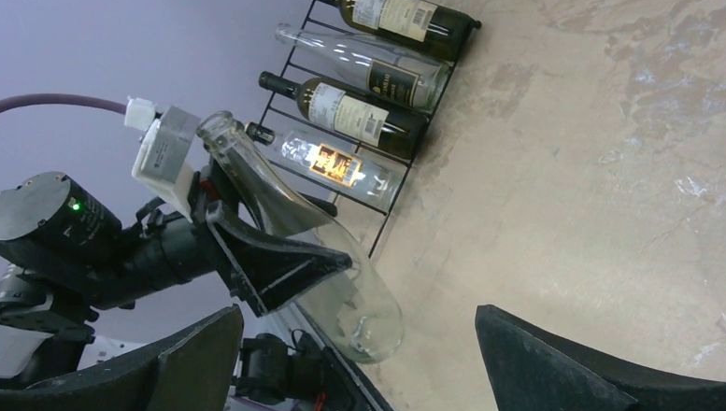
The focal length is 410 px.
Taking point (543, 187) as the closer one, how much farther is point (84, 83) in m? My estimate is 0.221 m.
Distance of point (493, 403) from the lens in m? Approximately 0.413 m.
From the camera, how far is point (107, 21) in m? Close to 0.669 m.
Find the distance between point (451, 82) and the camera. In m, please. Around 0.663 m.
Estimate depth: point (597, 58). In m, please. Its depth is about 0.458 m.
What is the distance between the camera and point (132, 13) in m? 0.680 m, roughly.
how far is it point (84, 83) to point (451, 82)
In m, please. Just about 0.612 m.
